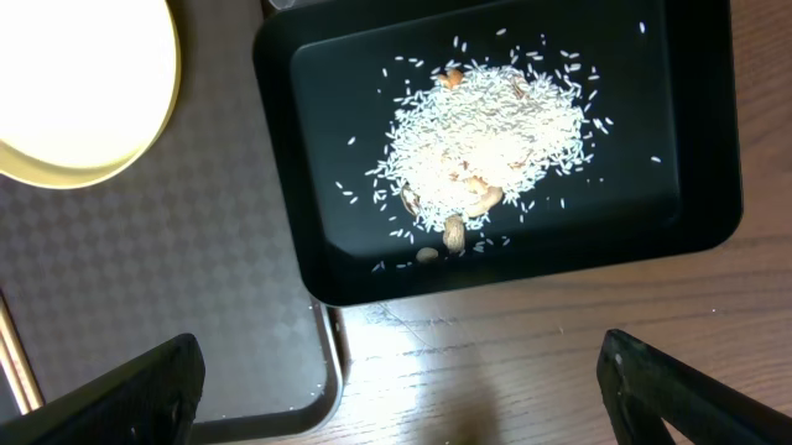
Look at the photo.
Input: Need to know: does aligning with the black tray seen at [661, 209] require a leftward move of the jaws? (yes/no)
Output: no
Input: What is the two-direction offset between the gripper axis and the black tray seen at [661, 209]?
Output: Right by 0.184 m, down by 0.036 m.
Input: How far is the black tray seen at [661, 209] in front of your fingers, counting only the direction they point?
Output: Approx. 0.183 m.
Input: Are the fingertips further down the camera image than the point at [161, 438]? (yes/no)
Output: No.
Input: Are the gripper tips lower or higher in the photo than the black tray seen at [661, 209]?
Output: Lower.
